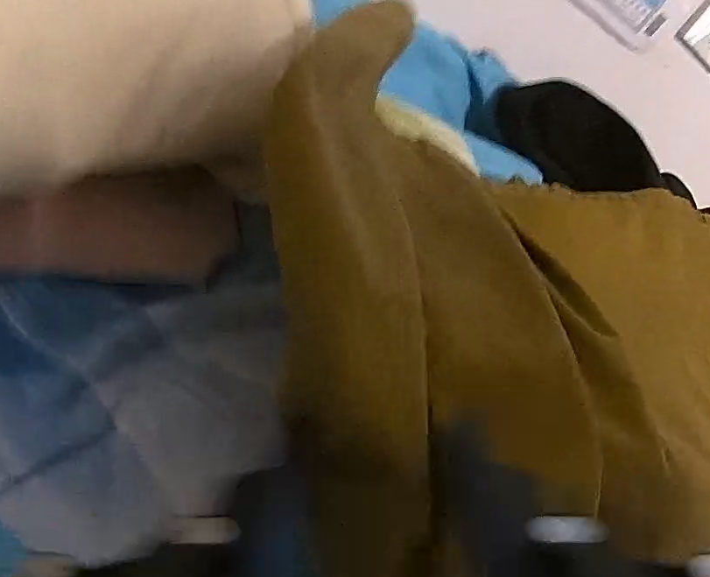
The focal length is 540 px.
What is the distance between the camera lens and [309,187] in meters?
0.12

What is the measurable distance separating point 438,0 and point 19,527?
1.359ft

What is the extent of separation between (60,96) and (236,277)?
0.317ft

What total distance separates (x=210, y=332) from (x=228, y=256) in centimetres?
3.1

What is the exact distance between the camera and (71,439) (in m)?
0.13

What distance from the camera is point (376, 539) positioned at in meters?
0.11

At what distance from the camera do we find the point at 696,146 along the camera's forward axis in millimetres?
534

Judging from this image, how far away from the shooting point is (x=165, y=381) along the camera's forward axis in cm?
16.1

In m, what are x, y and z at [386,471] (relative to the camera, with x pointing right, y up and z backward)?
(0.006, -0.038, -0.108)

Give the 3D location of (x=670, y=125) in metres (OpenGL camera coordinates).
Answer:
(0.343, 0.180, -0.503)

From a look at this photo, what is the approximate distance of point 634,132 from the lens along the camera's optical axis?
0.41 metres

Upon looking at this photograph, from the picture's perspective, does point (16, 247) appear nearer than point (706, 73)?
Yes

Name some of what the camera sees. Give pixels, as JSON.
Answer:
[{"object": "olive-brown garment", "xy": [517, 323]}]

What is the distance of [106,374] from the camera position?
0.15m

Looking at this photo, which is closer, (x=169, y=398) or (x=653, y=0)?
(x=169, y=398)

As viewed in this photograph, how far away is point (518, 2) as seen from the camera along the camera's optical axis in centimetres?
38.2

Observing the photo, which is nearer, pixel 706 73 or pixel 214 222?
pixel 214 222

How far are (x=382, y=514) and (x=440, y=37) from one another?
0.38 metres
